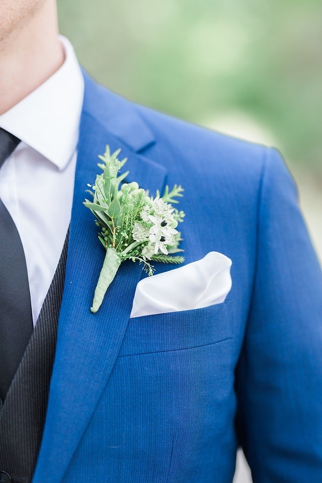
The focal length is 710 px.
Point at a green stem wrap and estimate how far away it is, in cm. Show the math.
Location: (106, 277)
Edges: (94, 312), (114, 250)
Apparent span = sqrt((114 - 94)^2 + (312 - 250)^2) = 65 px
Actual span: about 6.2 cm
Distance from the camera = focal length * actual span / apparent span = 710 * 6.2 / 65 = 67.7 cm
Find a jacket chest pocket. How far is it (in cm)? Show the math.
Location: (177, 330)
Edges: (123, 342), (232, 319)
Apparent span = sqrt((232 - 123)^2 + (342 - 319)^2) = 111 px
Actual span: about 10.6 cm
Distance from the camera = focal length * actual span / apparent span = 710 * 10.6 / 111 = 67.8 cm
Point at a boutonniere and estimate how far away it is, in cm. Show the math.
Location: (131, 223)
Edges: (119, 150), (148, 274)
Apparent span = sqrt((148 - 119)^2 + (274 - 150)^2) = 127 px
Actual span: about 12.1 cm
Distance from the camera = focal length * actual span / apparent span = 710 * 12.1 / 127 = 67.6 cm
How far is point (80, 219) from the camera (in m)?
0.70
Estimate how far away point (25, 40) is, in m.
0.76
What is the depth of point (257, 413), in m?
0.76
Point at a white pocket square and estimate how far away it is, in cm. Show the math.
Location: (185, 287)
Edges: (133, 305), (229, 271)
Apparent span = sqrt((229 - 133)^2 + (305 - 271)^2) = 102 px
Actual span: about 9.9 cm
Distance from the camera = focal length * actual span / apparent span = 710 * 9.9 / 102 = 68.9 cm
